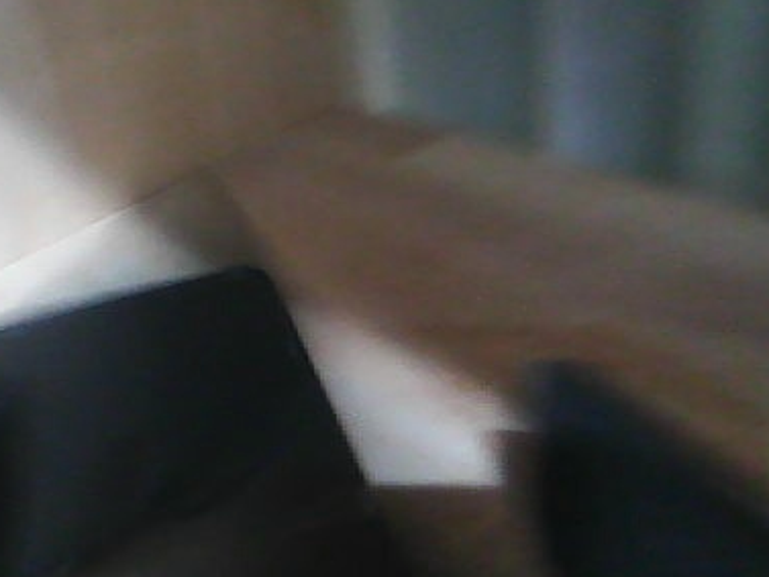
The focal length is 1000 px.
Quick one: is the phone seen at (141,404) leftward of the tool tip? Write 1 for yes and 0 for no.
1

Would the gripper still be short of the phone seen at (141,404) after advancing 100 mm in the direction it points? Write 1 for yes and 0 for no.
0

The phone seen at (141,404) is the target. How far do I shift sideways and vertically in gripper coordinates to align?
left 26 mm, down 50 mm

